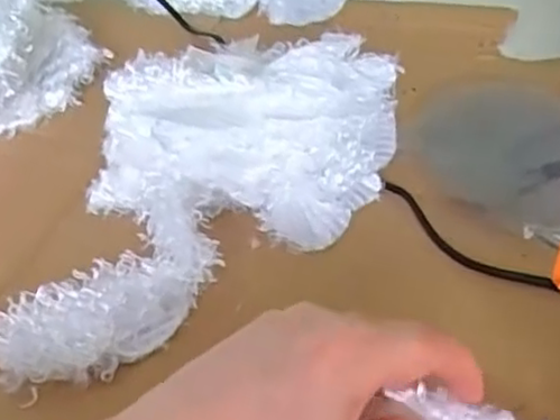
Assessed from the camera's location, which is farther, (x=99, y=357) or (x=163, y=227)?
(x=163, y=227)

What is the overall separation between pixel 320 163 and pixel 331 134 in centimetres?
2.1

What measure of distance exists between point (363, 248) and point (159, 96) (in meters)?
0.150

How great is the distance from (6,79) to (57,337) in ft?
0.720

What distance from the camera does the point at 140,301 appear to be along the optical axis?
36.6 centimetres

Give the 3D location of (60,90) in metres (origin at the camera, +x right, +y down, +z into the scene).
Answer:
(-0.158, -0.086, 0.543)

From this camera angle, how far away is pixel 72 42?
0.579 m

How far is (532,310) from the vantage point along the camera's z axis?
356 millimetres

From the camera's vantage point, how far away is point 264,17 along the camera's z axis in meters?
0.619

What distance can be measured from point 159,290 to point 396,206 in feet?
0.475

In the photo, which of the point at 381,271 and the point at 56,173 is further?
the point at 56,173

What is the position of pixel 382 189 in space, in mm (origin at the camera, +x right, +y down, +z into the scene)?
(59, -12, 440)

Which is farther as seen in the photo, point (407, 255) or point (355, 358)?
point (407, 255)

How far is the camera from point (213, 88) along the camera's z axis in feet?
1.438

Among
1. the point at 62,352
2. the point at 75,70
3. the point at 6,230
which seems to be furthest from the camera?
the point at 75,70

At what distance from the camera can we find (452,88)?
0.522 meters

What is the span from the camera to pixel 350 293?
0.391 meters

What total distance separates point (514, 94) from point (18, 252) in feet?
1.090

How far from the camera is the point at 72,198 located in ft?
1.534

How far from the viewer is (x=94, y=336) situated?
35.4cm

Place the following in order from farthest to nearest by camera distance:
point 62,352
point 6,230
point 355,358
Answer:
point 6,230
point 62,352
point 355,358

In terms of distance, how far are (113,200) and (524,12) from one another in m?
0.352

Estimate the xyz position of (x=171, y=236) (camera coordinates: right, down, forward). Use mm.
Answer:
(-55, 13, 382)
